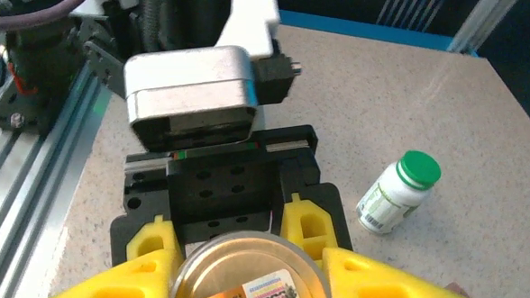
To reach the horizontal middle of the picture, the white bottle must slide left.
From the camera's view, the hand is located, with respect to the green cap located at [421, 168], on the left.
